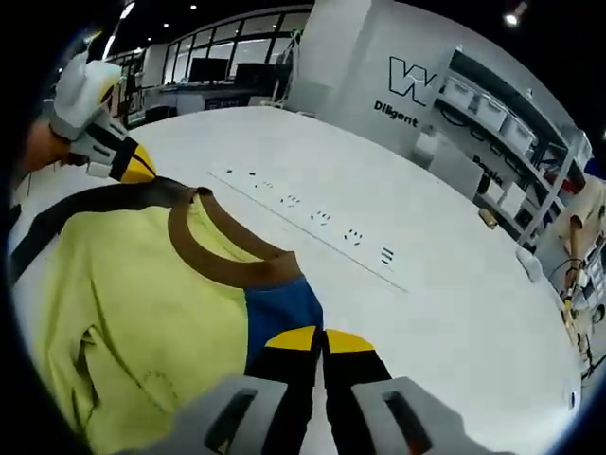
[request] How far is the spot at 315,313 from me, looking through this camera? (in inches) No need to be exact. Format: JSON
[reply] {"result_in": 5}
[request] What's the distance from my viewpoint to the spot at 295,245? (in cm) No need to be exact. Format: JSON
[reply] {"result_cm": 18}
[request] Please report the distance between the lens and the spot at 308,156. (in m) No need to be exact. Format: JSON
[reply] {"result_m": 0.36}
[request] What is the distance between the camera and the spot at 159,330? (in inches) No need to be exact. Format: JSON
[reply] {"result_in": 3}
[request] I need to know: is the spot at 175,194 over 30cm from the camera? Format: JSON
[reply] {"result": false}
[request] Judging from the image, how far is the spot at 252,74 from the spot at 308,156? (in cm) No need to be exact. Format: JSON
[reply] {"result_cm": 327}
